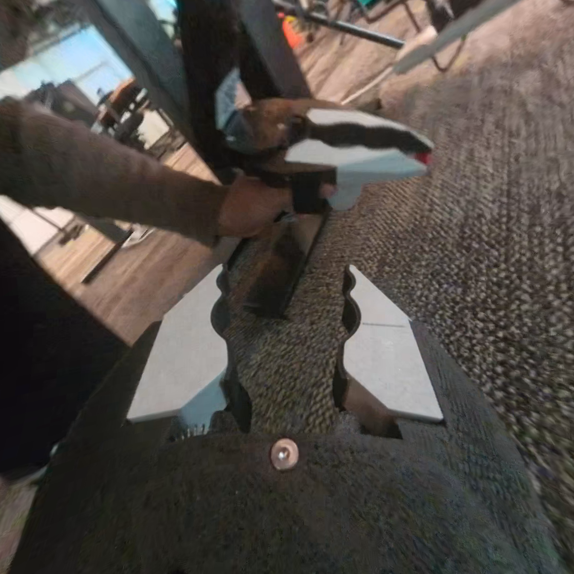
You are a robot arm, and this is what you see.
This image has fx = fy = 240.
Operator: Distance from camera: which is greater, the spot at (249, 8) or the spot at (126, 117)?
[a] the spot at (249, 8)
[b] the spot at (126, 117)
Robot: b
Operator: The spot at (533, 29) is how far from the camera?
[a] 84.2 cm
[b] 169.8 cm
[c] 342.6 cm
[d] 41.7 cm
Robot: d
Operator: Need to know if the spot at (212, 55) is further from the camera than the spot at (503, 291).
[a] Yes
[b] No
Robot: b
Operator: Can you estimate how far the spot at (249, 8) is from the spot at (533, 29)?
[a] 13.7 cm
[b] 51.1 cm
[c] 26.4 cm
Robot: b
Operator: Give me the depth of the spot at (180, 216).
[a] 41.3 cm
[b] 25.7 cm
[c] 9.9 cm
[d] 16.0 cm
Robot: b
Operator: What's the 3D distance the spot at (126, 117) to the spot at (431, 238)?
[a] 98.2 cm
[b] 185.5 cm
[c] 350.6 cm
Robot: c
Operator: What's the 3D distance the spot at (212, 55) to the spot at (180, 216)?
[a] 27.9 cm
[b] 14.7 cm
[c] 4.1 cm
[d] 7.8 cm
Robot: b
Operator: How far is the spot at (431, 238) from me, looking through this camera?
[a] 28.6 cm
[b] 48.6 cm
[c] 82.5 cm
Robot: a
